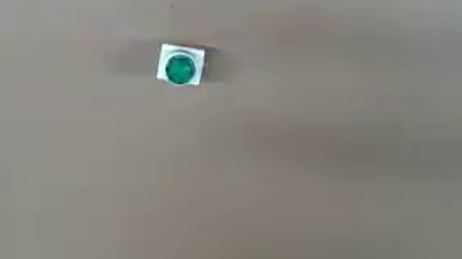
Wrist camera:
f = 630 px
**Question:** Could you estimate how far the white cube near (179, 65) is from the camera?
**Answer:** roughly 509 mm

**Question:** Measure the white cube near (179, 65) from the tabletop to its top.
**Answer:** roughly 76 mm

